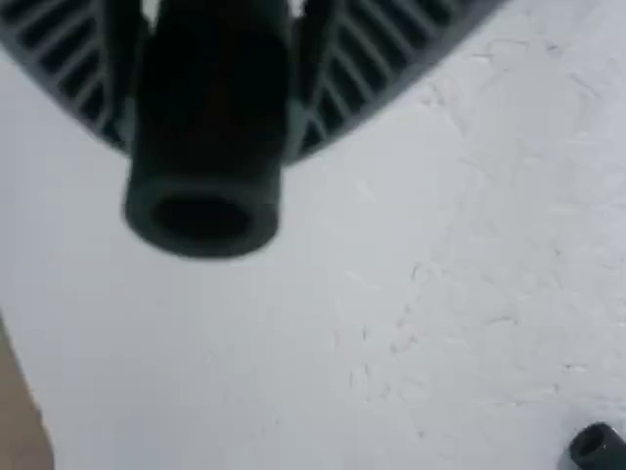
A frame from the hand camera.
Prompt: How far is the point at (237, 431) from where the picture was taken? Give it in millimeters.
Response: 283 millimeters.

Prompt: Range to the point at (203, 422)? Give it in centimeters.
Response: 28.7 centimeters.

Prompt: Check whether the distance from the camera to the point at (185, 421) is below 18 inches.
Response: Yes.

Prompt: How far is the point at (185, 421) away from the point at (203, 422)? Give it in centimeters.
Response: 1.2 centimeters.

